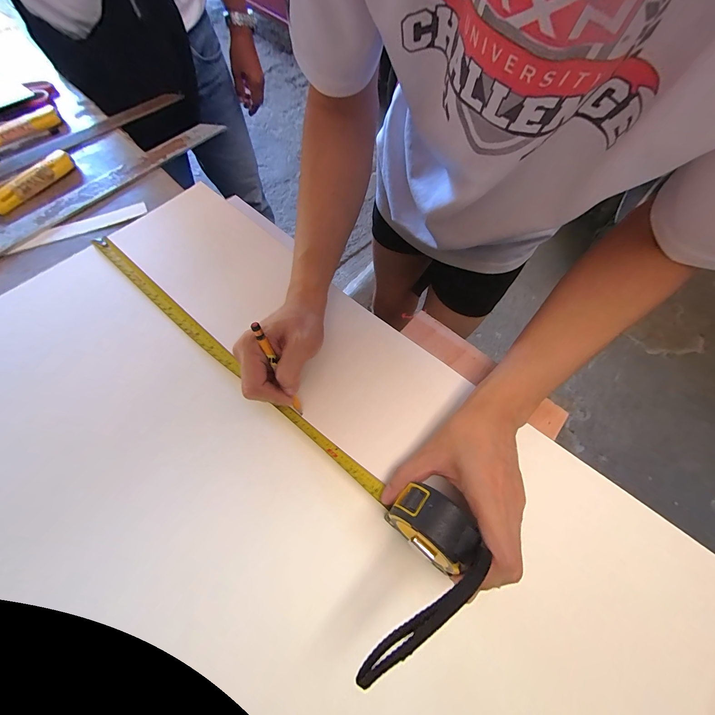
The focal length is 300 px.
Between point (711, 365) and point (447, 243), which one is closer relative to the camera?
point (447, 243)

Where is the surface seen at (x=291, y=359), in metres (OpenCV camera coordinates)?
(-0.058, 0.002, 0.266)

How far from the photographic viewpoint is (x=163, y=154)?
49.1 cm

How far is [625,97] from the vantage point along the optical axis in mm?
196

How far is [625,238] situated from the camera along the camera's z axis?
281mm

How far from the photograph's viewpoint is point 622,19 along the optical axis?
0.153 metres

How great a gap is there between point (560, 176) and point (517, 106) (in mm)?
76

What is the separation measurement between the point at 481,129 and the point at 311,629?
40.4 cm

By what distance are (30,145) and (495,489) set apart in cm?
78.8

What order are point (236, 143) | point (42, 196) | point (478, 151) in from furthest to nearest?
point (236, 143) > point (42, 196) > point (478, 151)

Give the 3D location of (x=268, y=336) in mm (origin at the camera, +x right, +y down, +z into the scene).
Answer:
(-78, -19, 268)

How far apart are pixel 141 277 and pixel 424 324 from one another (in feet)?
1.157

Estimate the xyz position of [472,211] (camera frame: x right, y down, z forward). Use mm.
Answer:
(121, -153, 320)

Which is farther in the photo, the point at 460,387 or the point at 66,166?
the point at 66,166

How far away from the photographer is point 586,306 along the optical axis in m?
0.279

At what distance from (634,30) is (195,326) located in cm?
40.5

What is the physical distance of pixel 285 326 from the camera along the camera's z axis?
276 millimetres

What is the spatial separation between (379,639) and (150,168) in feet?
2.169

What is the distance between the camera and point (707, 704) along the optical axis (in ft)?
0.747

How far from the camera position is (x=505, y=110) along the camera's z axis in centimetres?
20.4

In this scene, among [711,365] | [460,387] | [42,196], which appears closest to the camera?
[460,387]

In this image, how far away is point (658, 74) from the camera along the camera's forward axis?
0.175 meters

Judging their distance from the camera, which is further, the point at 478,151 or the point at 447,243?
the point at 447,243
